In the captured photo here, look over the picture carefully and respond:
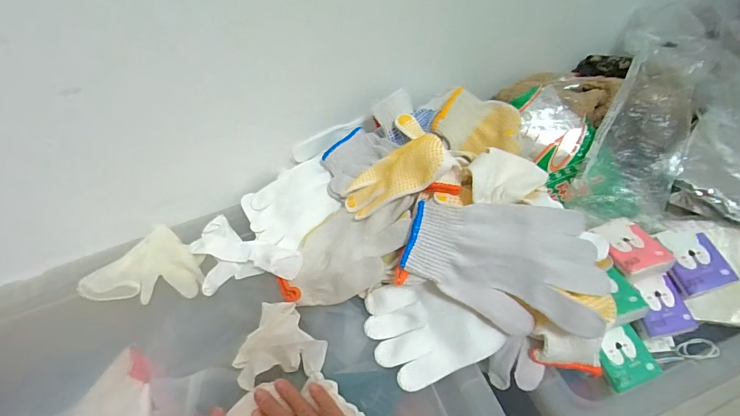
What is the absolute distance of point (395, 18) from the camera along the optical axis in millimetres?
922

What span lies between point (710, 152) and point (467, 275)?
0.37m

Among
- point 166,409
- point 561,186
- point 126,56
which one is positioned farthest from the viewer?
point 126,56

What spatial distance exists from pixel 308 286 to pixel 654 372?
1.279 ft

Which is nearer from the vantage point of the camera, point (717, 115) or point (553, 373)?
point (553, 373)

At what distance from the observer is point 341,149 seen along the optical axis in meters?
0.59

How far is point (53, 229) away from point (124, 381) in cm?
40.5

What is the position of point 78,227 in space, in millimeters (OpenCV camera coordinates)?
(-577, 38, 787)

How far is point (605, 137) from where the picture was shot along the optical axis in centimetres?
51.7

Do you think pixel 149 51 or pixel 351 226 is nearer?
pixel 351 226

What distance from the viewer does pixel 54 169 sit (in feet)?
2.30

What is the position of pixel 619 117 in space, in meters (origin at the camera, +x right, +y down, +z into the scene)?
(0.323, -0.118, 0.516)

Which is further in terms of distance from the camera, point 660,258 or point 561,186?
point 561,186

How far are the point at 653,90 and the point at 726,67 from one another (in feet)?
0.33

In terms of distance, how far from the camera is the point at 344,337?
19.10 inches

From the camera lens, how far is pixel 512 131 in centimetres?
52.3

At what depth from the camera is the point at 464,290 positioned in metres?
0.43

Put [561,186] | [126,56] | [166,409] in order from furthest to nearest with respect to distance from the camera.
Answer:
[126,56], [561,186], [166,409]

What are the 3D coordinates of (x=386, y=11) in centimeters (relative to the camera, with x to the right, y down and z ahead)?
(3.8, -45.1, 91.7)

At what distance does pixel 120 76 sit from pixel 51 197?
26.0 centimetres

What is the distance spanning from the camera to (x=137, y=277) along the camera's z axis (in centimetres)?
55.7

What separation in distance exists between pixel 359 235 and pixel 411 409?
23.2cm

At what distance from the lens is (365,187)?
0.53 meters
